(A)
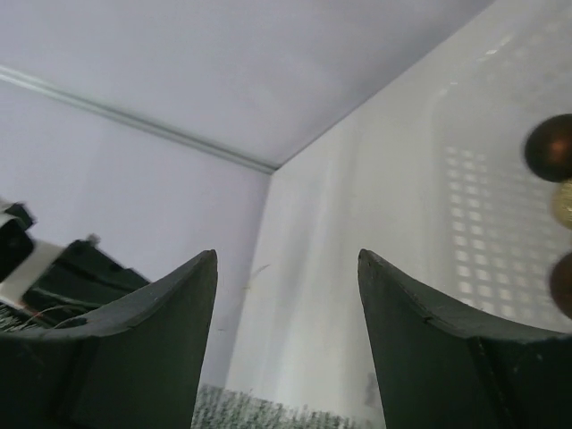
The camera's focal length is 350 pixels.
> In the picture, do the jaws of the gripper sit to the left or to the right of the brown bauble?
Left.
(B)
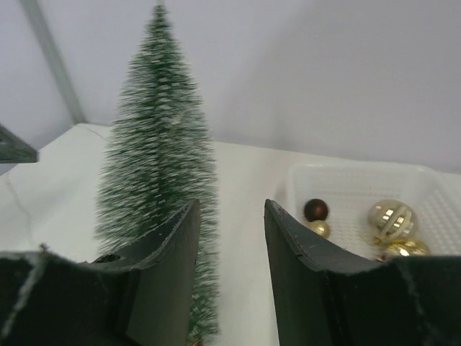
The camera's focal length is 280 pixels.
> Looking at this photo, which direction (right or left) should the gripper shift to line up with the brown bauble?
Right.
